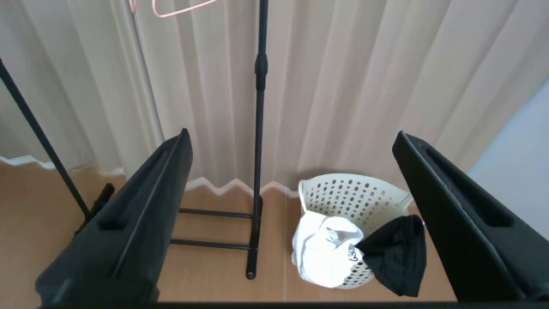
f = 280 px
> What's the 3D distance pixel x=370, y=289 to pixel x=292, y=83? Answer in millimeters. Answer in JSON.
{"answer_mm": 871}
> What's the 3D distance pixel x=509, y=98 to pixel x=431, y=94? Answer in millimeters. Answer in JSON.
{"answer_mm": 290}
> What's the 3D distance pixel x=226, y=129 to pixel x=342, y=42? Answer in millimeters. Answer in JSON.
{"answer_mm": 579}
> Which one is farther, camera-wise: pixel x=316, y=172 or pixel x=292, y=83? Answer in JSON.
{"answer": "pixel x=316, y=172"}
